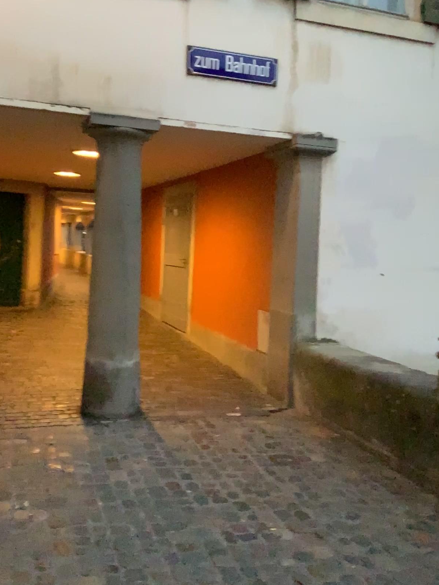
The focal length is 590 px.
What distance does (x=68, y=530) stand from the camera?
2756 millimetres

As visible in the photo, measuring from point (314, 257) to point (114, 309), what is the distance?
1721 mm

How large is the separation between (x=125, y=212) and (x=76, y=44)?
1.24 metres

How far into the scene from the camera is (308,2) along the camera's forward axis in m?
4.66

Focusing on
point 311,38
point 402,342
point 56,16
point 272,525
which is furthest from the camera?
point 311,38

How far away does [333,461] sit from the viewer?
3799mm

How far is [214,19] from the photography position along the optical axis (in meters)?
4.44

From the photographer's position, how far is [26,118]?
448cm

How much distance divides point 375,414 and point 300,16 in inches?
125

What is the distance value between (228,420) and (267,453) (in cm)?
65

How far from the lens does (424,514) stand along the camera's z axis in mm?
3162

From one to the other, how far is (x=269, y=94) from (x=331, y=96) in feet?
1.79

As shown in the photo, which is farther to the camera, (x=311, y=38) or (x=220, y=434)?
(x=311, y=38)

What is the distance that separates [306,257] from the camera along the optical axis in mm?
4927

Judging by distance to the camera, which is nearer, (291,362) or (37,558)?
(37,558)

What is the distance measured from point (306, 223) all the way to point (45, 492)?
289 cm

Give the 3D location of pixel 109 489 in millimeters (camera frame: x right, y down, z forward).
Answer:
(-589, 1055, 3219)

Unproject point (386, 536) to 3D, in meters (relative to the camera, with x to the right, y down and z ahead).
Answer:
(0.81, 1.19, 2.91)

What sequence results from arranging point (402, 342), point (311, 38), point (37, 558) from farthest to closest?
point (311, 38) > point (402, 342) > point (37, 558)

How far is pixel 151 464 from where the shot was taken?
3595mm

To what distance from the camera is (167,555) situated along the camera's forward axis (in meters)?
2.61

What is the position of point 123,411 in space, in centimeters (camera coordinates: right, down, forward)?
(-72, 89, 444)
